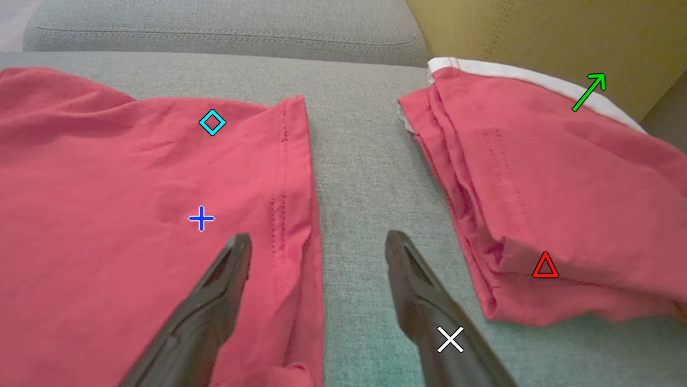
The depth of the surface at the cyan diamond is 181 mm.
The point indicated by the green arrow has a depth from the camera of 436 mm.
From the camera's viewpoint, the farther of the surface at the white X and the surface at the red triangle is the surface at the red triangle.
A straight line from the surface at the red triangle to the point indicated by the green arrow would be 428 mm long.
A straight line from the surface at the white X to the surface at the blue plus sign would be 108 mm long.
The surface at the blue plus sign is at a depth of 136 mm.
